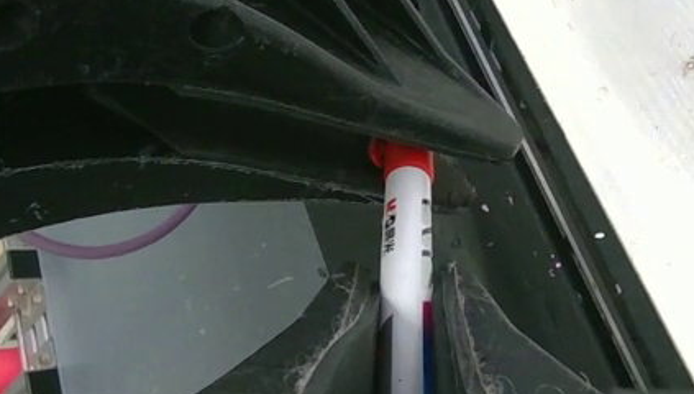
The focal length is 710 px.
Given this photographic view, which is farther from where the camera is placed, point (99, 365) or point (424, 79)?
point (99, 365)

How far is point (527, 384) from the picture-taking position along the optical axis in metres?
0.080

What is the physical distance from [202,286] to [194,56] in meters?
0.389

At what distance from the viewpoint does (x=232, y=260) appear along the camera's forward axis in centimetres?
47.2

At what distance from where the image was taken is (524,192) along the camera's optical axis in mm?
311

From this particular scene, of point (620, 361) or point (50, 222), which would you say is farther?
point (620, 361)

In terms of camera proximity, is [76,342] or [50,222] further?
[76,342]

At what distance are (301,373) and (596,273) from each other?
0.742ft

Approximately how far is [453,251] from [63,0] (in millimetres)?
258

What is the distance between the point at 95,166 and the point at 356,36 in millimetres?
59

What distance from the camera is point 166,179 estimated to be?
0.145 m

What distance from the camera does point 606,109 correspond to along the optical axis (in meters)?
0.282

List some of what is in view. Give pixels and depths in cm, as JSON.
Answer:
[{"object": "white barrel", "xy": [404, 242], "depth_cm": 13.7}]

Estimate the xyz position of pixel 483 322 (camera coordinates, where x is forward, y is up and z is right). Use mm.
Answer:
(104, -18, 20)

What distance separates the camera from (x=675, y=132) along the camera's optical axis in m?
0.260

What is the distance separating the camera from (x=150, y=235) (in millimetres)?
547

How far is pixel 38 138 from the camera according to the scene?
129 millimetres

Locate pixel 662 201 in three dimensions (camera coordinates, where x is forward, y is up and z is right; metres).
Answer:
(0.263, -0.002, 0.121)
